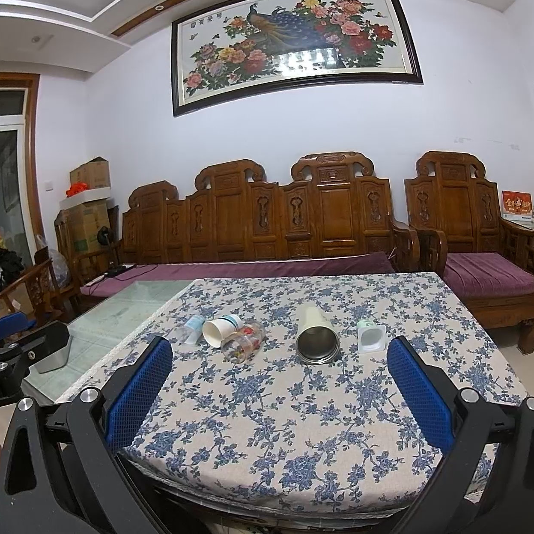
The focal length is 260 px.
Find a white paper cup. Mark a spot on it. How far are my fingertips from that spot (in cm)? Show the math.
Where the fingertips would meet: at (282, 338), depth: about 12.9 cm
White paper cup: at (218, 328), depth: about 60.1 cm
Forward = object depth - fingertip depth = 60.1 - 12.9 = 47.2 cm
Right of the fingertips: about -14.6 cm
Down from the fingertips: about 11.1 cm
Straight-line distance = sqrt(forward^2 + right^2 + down^2) = sqrt(47.2^2 + (-14.6)^2 + 11.1^2) = 50.6 cm
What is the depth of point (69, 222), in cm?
164.5
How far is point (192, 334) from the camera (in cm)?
63.1
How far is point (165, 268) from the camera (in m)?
1.761
